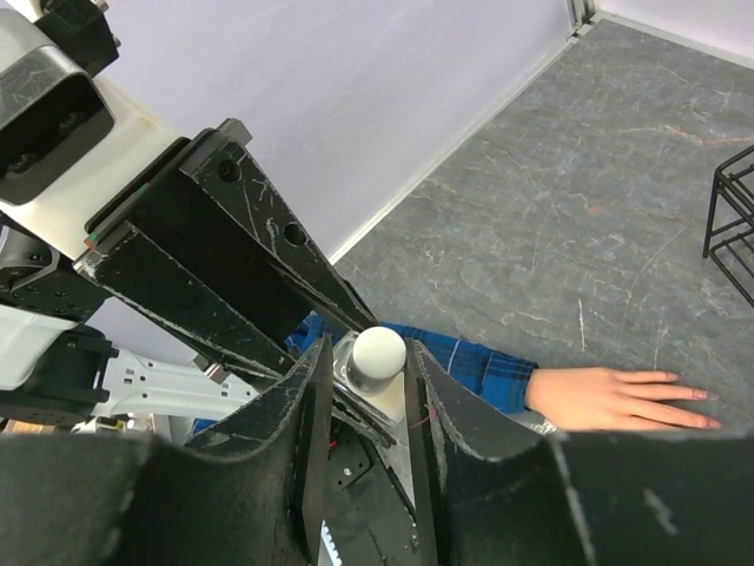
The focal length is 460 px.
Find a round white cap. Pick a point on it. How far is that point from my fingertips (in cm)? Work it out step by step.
Where the fingertips would meet: pixel (368, 348), depth ~ 14.9 cm
Round white cap: pixel (378, 356), depth ~ 13.3 cm
Ahead = object depth - fingertip depth = 13.3 - 14.9 = -1.6 cm
Right of the fingertips ~ 0.3 cm
Down from the fingertips ~ 0.0 cm
Distance = sqrt(ahead**2 + right**2 + down**2) = sqrt((-1.6)**2 + 0.3**2 + 0.0**2) = 1.6 cm
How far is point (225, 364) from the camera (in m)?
0.198
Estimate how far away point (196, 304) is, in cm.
16.2
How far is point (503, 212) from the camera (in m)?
0.703
